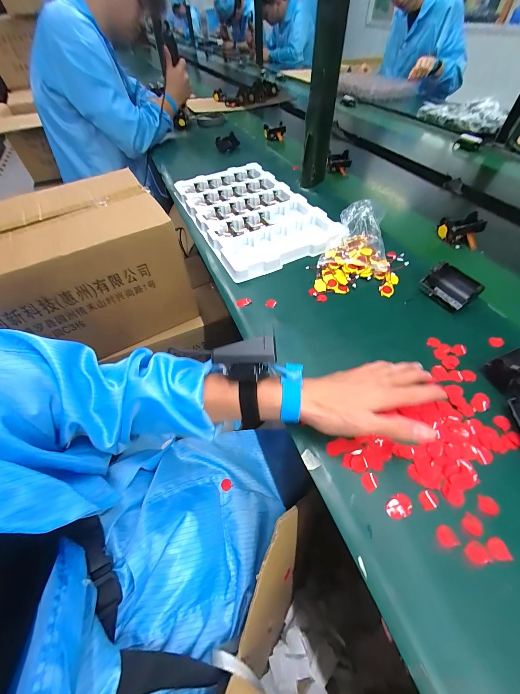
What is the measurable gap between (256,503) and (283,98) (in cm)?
153.8

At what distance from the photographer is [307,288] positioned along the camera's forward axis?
1.512 feet

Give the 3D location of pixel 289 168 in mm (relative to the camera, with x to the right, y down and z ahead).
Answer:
(85, -510, 774)

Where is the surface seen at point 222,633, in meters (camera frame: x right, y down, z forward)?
(-0.043, 0.332, 0.314)

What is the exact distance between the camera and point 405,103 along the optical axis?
3.948 feet

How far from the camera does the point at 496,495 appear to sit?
10.41 inches

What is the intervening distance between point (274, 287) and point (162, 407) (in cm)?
28.5

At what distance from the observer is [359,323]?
16.13 inches

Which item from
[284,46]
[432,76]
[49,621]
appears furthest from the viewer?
[284,46]

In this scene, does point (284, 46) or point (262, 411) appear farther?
point (284, 46)

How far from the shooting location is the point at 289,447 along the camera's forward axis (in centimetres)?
46.4

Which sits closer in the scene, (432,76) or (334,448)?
(334,448)

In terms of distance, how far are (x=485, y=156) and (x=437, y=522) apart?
3.498 ft

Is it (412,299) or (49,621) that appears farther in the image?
(412,299)

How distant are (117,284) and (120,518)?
423mm

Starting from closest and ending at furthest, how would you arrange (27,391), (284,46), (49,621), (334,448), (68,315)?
(49,621) < (27,391) < (334,448) < (68,315) < (284,46)

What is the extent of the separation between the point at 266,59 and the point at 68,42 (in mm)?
1146

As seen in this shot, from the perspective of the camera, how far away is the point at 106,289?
54.6cm

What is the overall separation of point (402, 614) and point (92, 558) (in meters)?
0.292

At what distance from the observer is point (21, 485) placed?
0.194m

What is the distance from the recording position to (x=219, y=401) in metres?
0.296

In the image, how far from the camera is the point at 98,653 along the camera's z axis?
0.722ft

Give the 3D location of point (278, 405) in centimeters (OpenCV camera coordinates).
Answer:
(2.0, 6.2, 28.5)
